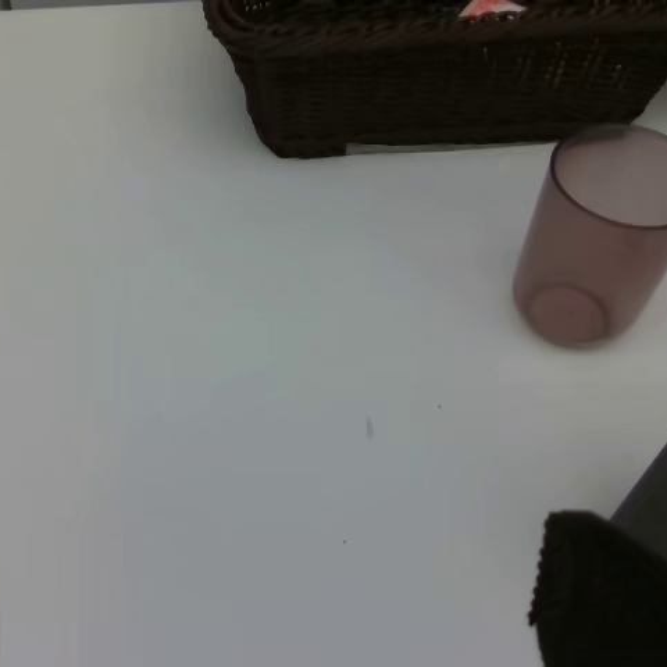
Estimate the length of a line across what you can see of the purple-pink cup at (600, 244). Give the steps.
Actual size ≈ 11.8 cm
Edge pixels: (568, 347), (638, 126)
Apparent size = √((638 - 568)² + (347 - 126)²) = 232 px
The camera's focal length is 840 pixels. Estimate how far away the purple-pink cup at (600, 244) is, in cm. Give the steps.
Distance from the camera = focal length · actual size / apparent size = 840 · 11.8 / 232 = 42.7 cm
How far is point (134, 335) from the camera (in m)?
0.476
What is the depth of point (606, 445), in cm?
42.4
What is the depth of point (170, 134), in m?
0.588
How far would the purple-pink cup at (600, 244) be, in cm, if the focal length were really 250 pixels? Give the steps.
Distance from the camera = focal length · actual size / apparent size = 250 · 11.8 / 232 = 12.7 cm
